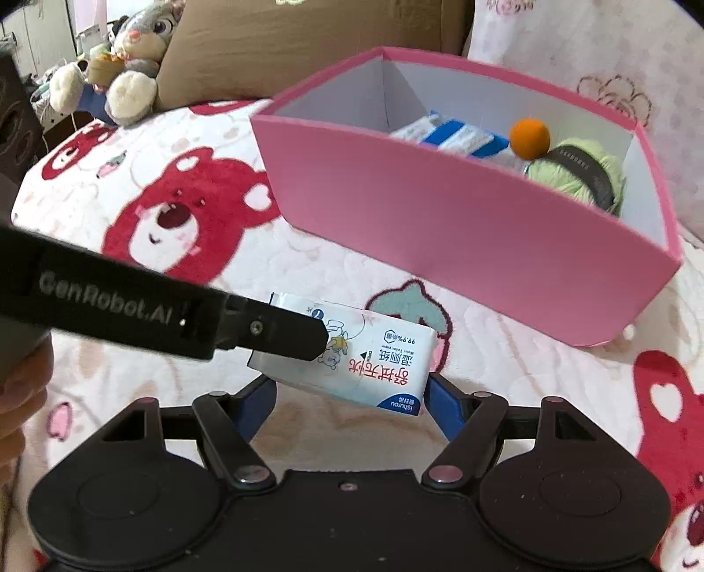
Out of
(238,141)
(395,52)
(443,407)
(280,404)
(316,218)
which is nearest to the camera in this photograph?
(443,407)

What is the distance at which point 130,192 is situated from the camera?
36.9 centimetres

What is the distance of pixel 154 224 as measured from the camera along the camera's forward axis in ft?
1.037

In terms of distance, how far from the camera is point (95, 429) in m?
0.187

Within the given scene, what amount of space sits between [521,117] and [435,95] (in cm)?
9.4

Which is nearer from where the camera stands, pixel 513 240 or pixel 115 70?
pixel 513 240

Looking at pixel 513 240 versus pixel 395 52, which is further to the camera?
pixel 395 52

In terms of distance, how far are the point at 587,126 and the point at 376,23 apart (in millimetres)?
266

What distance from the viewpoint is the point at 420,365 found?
123mm

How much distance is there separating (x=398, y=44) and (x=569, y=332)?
36.0 centimetres

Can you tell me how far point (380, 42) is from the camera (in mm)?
303

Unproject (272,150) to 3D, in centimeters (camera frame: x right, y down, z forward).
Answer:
(-5.0, -10.1, 19.5)

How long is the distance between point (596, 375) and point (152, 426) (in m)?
0.257

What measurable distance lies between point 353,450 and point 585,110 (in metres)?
0.348

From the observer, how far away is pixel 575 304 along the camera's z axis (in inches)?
6.14

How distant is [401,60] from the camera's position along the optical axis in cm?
27.0

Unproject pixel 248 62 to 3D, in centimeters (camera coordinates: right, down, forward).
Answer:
(-15.7, -38.1, 39.4)

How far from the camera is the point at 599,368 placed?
0.604 feet

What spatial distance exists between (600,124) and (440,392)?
0.300m

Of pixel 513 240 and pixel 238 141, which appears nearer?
pixel 513 240

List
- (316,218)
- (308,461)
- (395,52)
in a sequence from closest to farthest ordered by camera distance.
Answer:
(308,461) → (316,218) → (395,52)

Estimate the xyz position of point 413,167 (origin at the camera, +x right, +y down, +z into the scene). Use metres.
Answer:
(0.033, -0.068, 0.152)

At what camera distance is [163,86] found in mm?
470
